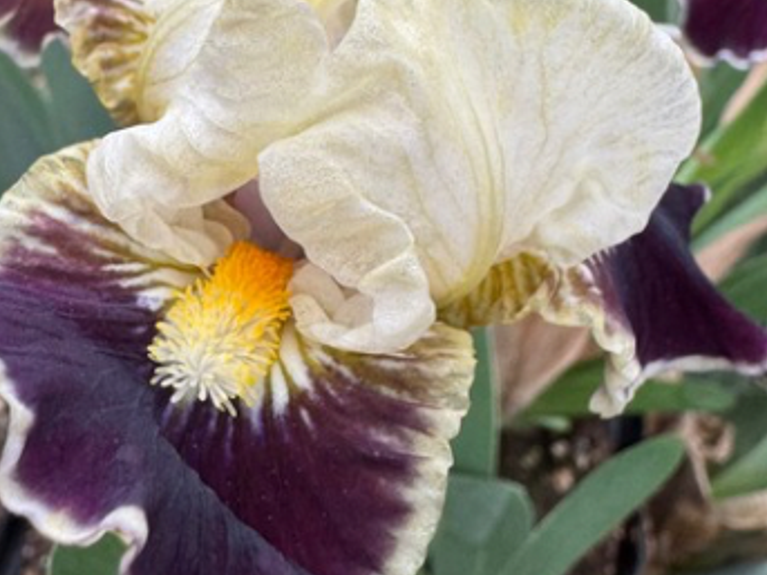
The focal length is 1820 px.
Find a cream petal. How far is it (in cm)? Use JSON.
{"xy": [475, 139], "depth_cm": 18.0}
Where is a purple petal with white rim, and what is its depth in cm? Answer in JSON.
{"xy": [202, 473], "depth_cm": 18.4}
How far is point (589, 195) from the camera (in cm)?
18.8
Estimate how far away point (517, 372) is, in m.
0.304
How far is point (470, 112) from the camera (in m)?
0.179
